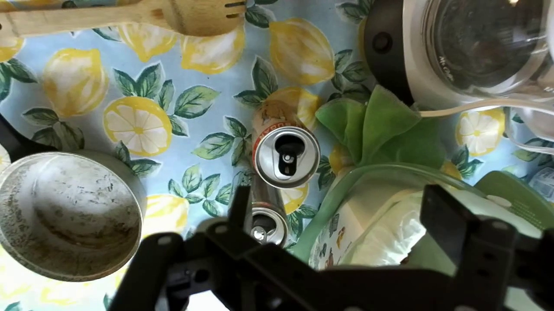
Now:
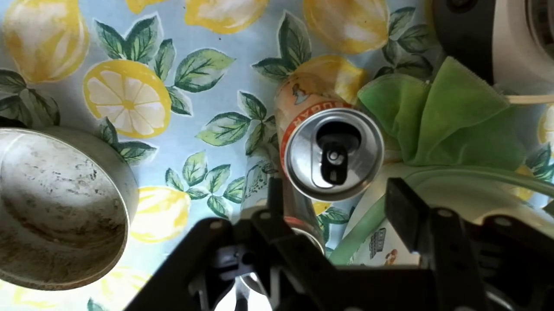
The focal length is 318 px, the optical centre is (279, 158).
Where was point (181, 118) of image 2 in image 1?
[180, 138]
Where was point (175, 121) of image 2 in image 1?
[175, 141]
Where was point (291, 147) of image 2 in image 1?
[259, 153]
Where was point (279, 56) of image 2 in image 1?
[254, 88]
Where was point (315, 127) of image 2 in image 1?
[273, 139]
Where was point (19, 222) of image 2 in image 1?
[48, 229]
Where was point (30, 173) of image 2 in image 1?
[59, 188]
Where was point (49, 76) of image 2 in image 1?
[77, 111]
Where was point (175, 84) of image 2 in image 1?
[174, 112]
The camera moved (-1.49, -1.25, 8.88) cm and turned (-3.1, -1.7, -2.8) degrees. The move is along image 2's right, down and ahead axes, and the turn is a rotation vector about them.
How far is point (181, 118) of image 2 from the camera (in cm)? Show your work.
In image 1: (180, 138)
Lens distortion: small
Without the rotation = (180, 138) rotated by (3.1, 1.7, 2.8) degrees = (191, 116)
Shift in x = 191 − 181 = 10 px
Pixels from centre = 191 − 279 = -88 px
Depth = (focal length × move right − pixels from centre × move ahead) / shift = (318 × (-1.49) − (-88) × 8.88) / 10 = (-473.82 − (-781.44)) / 10 = 307.62 / 10 = 30.8 cm
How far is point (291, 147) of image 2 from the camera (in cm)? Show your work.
In image 1: (259, 153)
Lens distortion: small
Without the rotation = (259, 153) rotated by (3.1, 1.7, 2.8) degrees = (269, 135)
Shift in x = 269 − 291 = -22 px
Pixels from centre = 269 − 279 = -10 px
Depth = (focal length × move right − pixels from centre × move ahead) / shift = (318 × (-1.49) − (-10) × 8.88) / (-22) = (-473.82 − (-88.8)) / (-22) = -385.02 / (-22) = 17.5 cm
